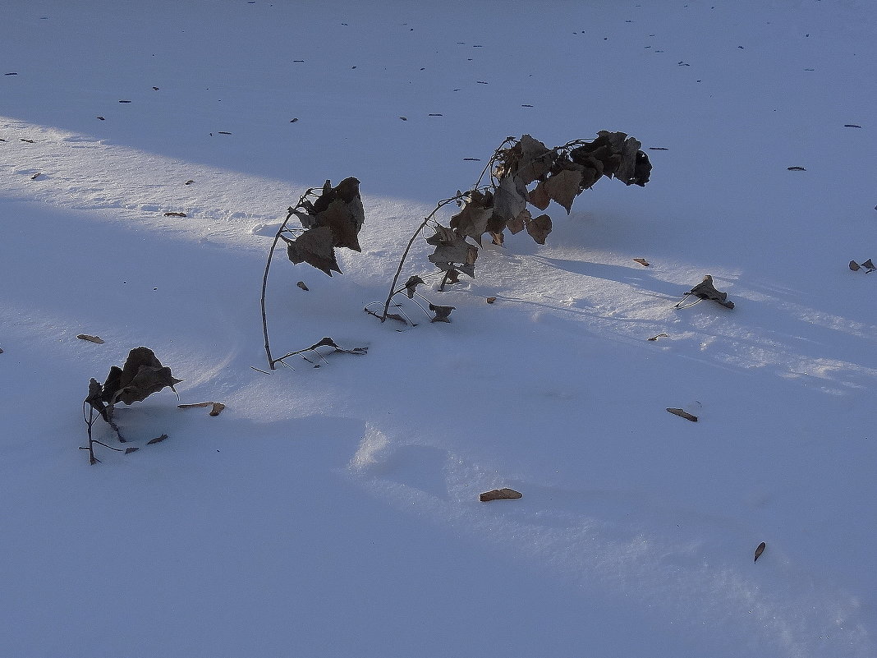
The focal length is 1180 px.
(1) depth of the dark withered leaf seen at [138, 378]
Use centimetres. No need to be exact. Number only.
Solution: 123
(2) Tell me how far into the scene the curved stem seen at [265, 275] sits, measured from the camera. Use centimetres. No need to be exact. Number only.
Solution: 134
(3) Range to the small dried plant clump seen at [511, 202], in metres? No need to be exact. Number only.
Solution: 1.45
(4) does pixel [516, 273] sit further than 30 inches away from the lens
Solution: yep
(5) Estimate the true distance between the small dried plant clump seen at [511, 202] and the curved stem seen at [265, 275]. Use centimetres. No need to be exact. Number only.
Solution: 32
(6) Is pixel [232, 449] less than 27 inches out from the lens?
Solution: nope
